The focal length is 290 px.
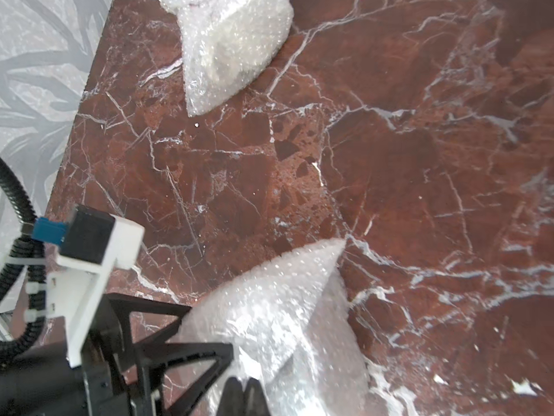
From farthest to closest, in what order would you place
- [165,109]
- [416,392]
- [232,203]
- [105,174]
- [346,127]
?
[105,174] → [165,109] → [232,203] → [346,127] → [416,392]

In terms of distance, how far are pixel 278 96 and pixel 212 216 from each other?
0.155m

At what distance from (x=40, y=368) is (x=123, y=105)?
423 mm

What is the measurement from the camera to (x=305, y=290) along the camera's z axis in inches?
8.32

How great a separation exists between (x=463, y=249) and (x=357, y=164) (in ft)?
0.366

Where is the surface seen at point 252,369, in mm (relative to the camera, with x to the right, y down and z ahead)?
(-18, 108, 203)

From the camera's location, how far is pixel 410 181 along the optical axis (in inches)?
11.08

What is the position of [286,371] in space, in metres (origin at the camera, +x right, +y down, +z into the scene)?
(0.006, 0.104, 0.197)

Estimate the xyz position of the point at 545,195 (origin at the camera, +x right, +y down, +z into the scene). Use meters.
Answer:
(0.196, -0.008, 0.245)

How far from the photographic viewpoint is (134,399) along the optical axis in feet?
0.520

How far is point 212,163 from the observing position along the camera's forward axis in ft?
1.233

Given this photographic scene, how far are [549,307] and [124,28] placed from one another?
0.662m

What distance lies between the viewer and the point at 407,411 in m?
0.246

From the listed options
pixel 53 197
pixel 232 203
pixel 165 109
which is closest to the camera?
pixel 232 203

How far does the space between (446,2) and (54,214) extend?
640 mm

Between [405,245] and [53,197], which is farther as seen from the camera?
[53,197]

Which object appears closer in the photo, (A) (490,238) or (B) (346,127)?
(A) (490,238)

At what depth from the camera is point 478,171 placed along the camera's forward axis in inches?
10.38

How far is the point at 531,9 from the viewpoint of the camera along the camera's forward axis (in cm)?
27.4

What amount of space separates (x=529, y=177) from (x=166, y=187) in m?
0.380

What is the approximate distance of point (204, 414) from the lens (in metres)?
0.311

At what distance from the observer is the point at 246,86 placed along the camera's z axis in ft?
1.241
